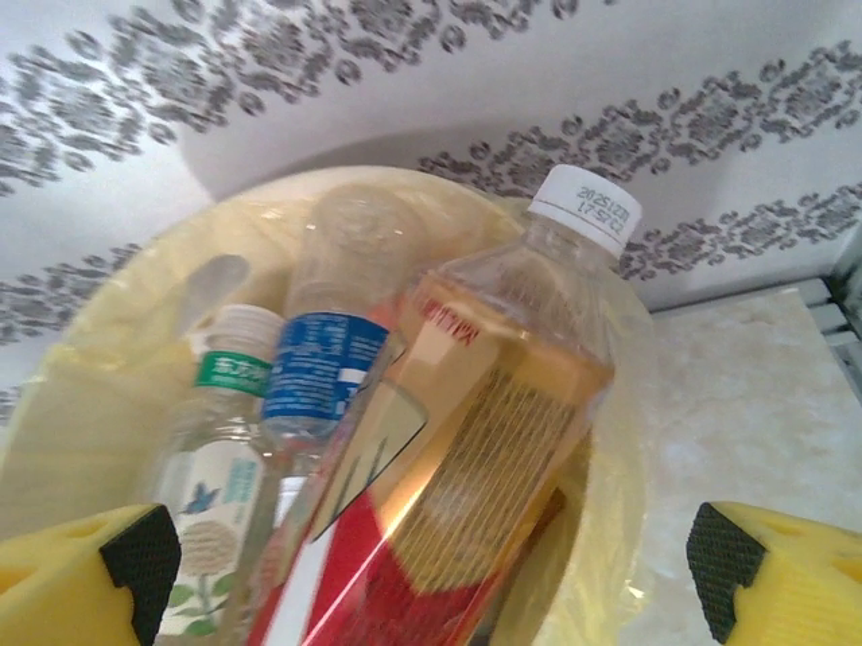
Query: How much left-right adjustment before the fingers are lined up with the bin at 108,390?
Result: left: 170 millimeters
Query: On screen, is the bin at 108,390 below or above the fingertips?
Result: above
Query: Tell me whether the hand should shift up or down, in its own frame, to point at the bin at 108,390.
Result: down
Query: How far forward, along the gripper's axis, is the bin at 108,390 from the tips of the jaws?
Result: 167 millimeters
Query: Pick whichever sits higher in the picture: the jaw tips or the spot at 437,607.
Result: the jaw tips
